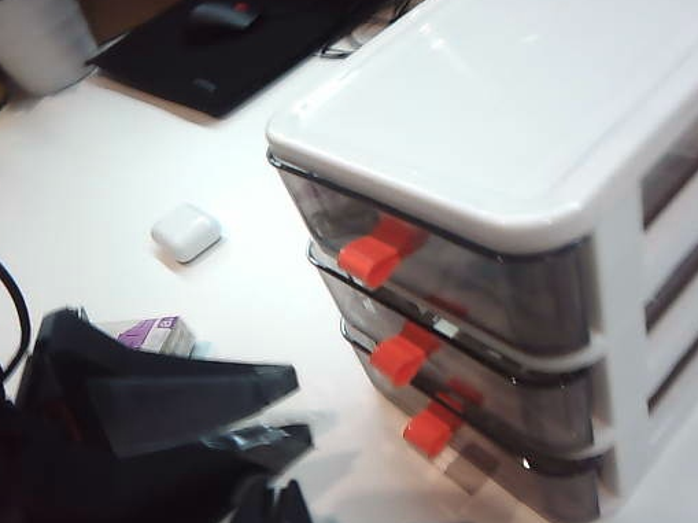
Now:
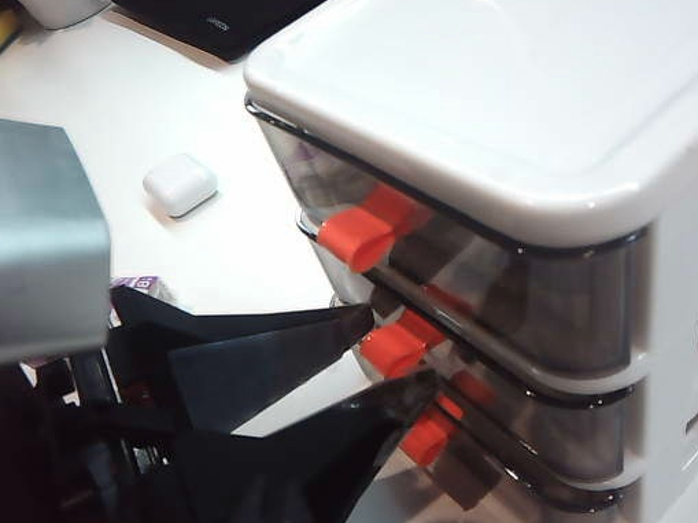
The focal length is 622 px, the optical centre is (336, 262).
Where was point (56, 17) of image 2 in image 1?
[44, 84]
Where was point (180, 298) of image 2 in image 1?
[198, 336]
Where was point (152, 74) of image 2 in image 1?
[144, 134]
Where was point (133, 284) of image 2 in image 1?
[156, 325]
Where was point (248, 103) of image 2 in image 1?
[271, 157]
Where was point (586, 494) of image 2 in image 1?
[568, 464]
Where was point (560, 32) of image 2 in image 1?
[515, 92]
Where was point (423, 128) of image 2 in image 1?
[417, 172]
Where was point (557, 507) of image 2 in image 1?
[544, 475]
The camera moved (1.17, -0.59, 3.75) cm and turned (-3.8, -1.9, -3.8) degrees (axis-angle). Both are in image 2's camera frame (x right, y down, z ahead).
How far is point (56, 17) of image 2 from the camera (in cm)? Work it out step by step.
Same point in image 1: (44, 84)
Lens distortion: small
Without the rotation = (44, 84) rotated by (3.8, 1.9, 3.8) degrees = (76, 23)
Shift in x = 76 − 56 = 20 px
Pixels from centre = 76 − 336 = -260 px
Depth = (focal length × move right − pixels from centre × move ahead) / shift = (622 × 1.17 − (-260) × 3.75) / 20 = (727.74 − (-975)) / 20 = 1702.74 / 20 = 85.1 cm
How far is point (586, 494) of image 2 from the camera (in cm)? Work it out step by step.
Same point in image 1: (568, 464)
Lens distortion: small
Without the rotation = (568, 464) rotated by (3.8, 1.9, 3.8) degrees = (574, 437)
Shift in y = 437 − 494 = -57 px
Pixels from centre = 437 − 262 = 175 px
Depth = (focal length × move down − pixels from centre × move ahead) / shift = (622 × (-0.59) − 175 × 3.75) / (-57) = (-366.98 − 656.25) / (-57) = -1023.23 / (-57) = 18.0 cm
